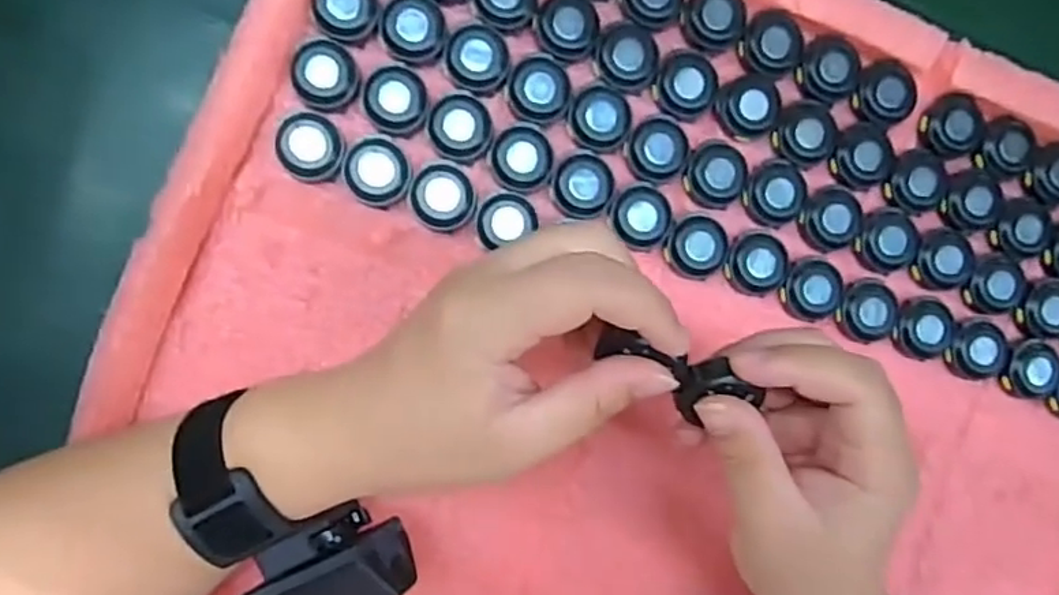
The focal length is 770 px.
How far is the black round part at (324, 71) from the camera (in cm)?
34.0
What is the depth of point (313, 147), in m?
0.34
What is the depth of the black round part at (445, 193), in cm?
34.9
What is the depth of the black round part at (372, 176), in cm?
34.7
